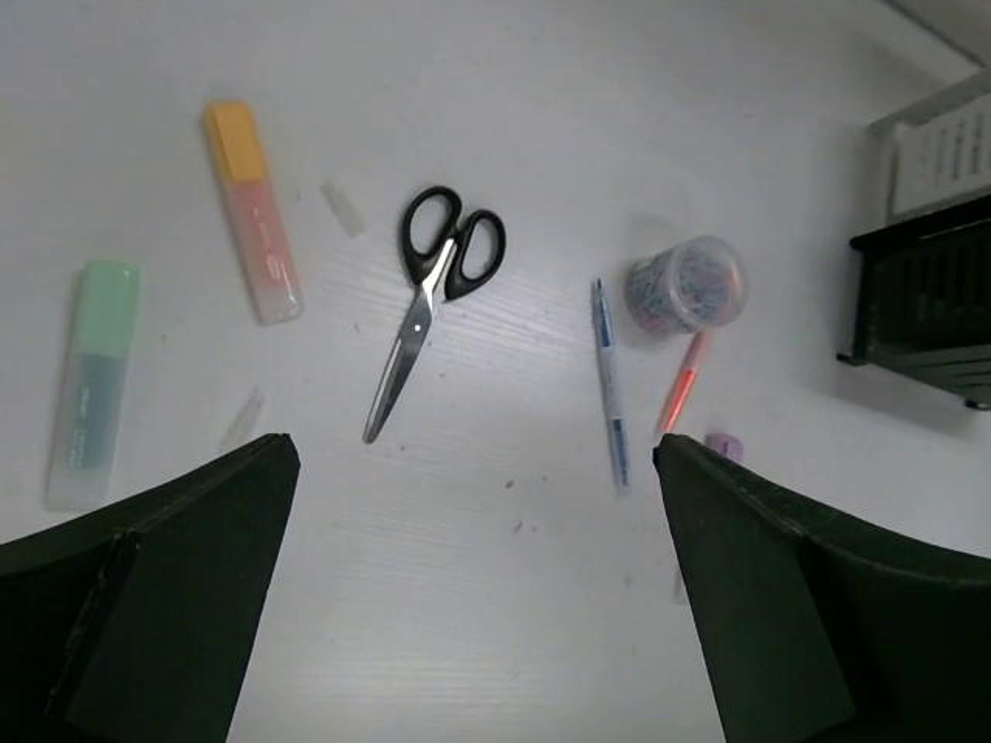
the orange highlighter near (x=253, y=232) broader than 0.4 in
yes
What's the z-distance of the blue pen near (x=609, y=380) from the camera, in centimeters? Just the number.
40.2
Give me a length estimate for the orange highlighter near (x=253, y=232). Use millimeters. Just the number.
117
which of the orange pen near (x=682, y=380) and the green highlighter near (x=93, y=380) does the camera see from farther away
orange pen
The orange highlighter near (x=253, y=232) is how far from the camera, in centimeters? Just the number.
31.7
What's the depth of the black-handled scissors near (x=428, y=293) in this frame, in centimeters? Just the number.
35.7
